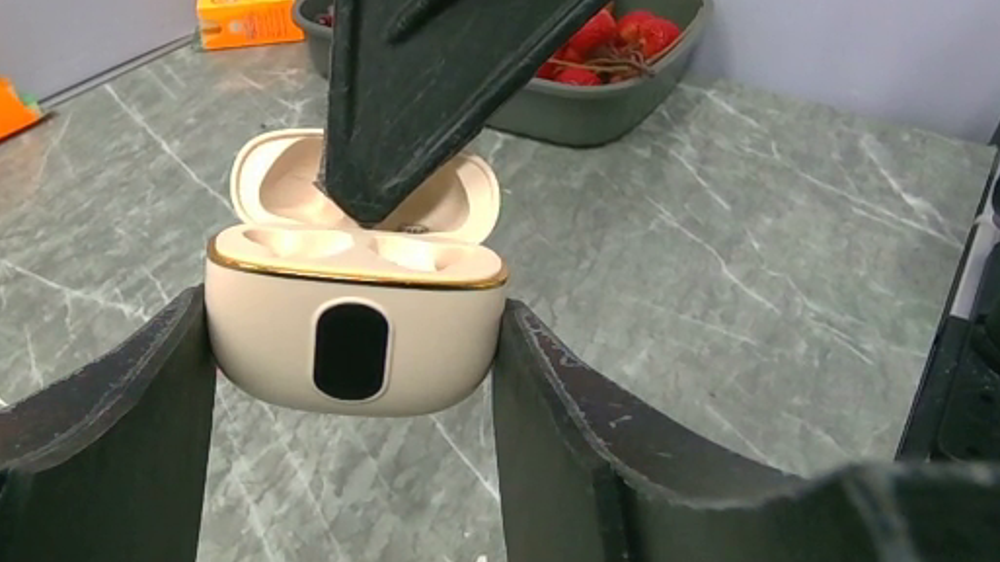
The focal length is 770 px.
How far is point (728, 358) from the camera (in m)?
0.430
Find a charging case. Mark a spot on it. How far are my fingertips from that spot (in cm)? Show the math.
Where the fingertips would meet: at (364, 314), depth ~ 14.9 cm
Charging case: at (334, 317), depth ~ 12.7 cm
Forward = object depth - fingertip depth = 12.7 - 14.9 = -2.2 cm
Right of the fingertips ~ -0.4 cm
Down from the fingertips ~ -0.2 cm
Distance = sqrt(forward**2 + right**2 + down**2) = sqrt((-2.2)**2 + (-0.4)**2 + (-0.2)**2) = 2.2 cm
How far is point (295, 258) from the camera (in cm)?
12.7
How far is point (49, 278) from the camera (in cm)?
51.9
